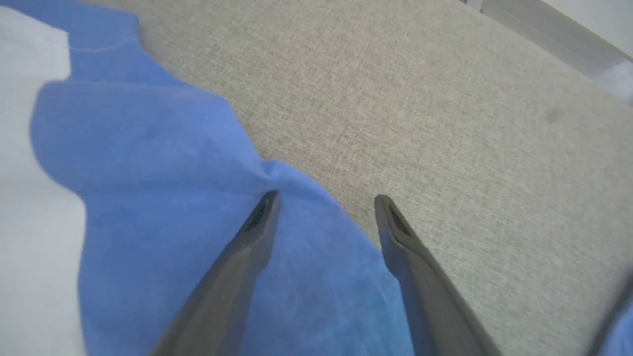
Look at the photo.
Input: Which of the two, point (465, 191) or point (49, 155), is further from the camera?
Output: point (465, 191)
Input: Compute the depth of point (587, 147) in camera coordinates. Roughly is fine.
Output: approximately 153 mm
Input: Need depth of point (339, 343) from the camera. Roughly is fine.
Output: approximately 90 mm
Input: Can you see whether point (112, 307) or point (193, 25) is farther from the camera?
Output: point (193, 25)
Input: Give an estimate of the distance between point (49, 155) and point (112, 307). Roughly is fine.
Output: approximately 60 mm
